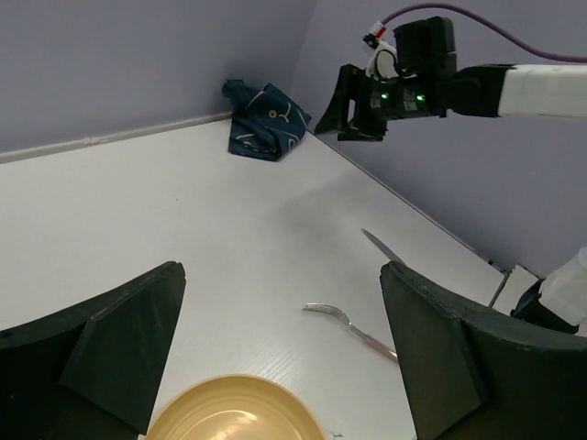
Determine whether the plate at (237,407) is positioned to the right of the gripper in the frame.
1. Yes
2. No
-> 2
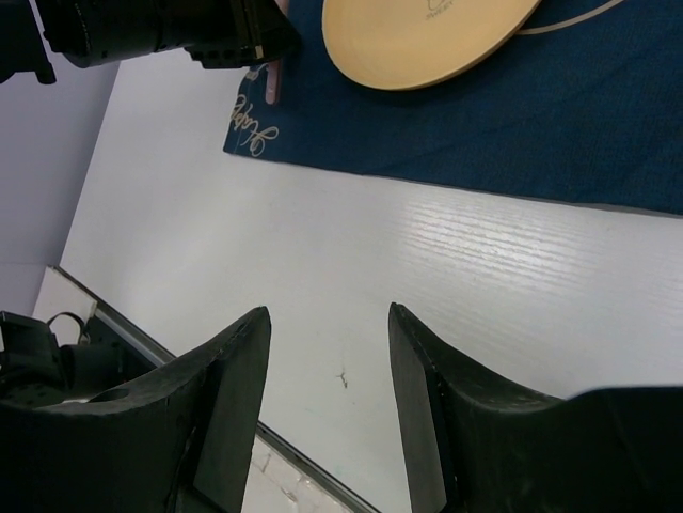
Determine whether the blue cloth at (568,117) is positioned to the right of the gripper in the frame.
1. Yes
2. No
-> 1
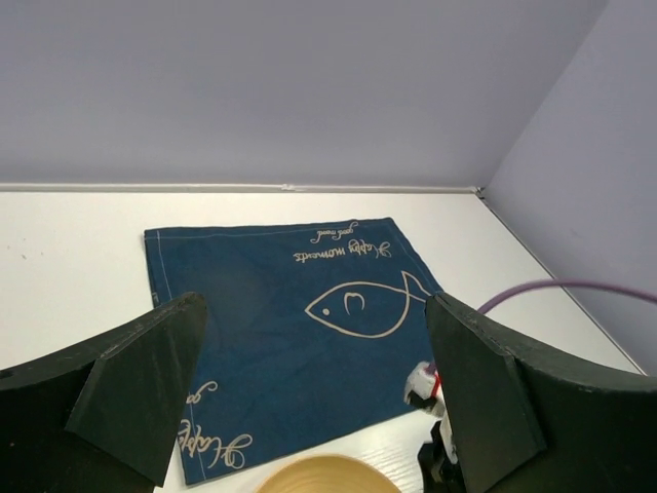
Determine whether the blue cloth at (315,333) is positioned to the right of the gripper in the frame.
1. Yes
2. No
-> 2
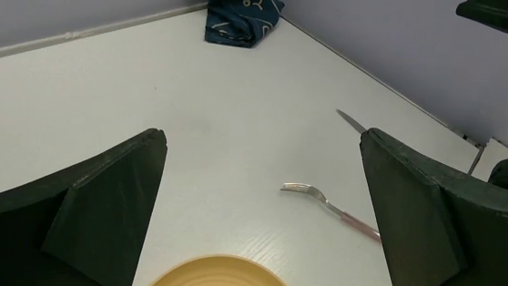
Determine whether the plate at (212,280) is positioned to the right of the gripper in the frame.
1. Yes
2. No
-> 2
